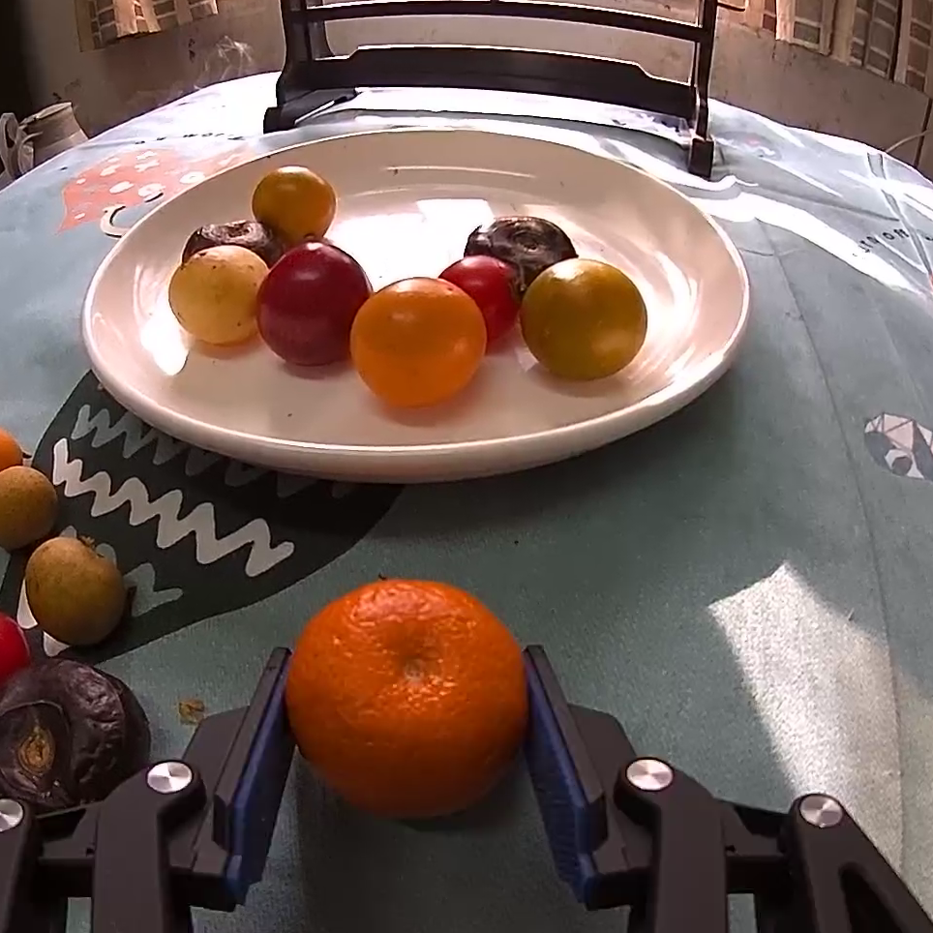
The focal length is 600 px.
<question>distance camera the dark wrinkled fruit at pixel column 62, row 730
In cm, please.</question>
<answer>10.5 cm from the camera.</answer>
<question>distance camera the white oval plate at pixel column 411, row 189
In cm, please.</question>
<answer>28.6 cm from the camera.</answer>
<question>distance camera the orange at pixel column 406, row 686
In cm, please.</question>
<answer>9.5 cm from the camera.</answer>
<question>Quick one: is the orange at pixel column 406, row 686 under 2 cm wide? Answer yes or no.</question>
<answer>No</answer>
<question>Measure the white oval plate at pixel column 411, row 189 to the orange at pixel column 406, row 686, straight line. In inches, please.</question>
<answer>Straight line: 10.9 in.</answer>
